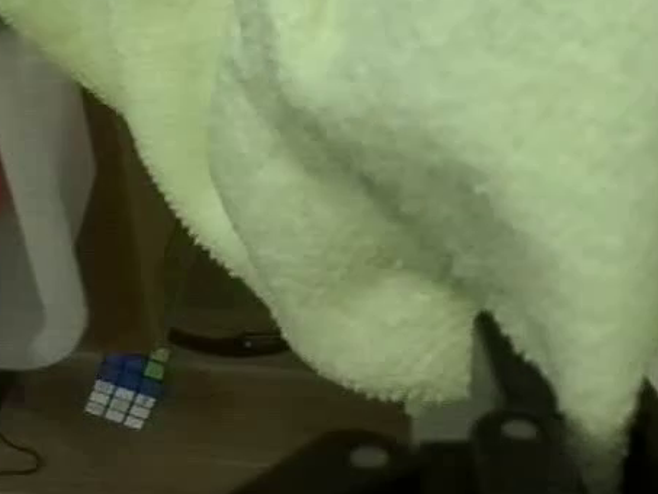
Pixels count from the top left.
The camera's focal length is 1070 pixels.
**At what distance from the camera does the cloth near (x=494, y=32) appear?
[A] 0.032 m [B] 0.122 m [C] 0.062 m [D] 0.016 m**
B

**Depth check: which is nearer the camera, the spot at pixel (x=484, y=135) or the spot at pixel (x=304, y=289)?
[A] the spot at pixel (x=304, y=289) [B] the spot at pixel (x=484, y=135)**
B

**how about the spot at pixel (x=346, y=273), is it farther than 0.1 m from the camera
[A] No [B] Yes**
B

**How far away does the spot at pixel (x=80, y=465) sit from the point where this was shot?
[A] 1.124 m [B] 2.221 m**
A

**the camera and the spot at pixel (x=314, y=211) less than 0.3 m apart?
[A] No [B] Yes**
B

**camera to the spot at pixel (x=564, y=74) distance pls
[A] 0.031 m [B] 0.015 m [C] 0.121 m [D] 0.061 m**
C

